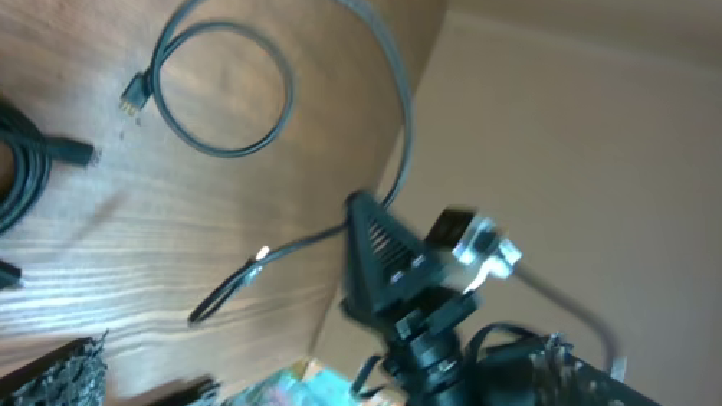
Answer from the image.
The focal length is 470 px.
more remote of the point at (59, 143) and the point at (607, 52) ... The point at (607, 52)
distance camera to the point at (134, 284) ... 42.0 centimeters
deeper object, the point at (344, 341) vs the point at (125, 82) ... The point at (344, 341)
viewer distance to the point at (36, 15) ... 25.9 centimeters
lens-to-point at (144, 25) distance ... 32.8 centimeters
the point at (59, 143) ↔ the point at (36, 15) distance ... 8.1 centimeters
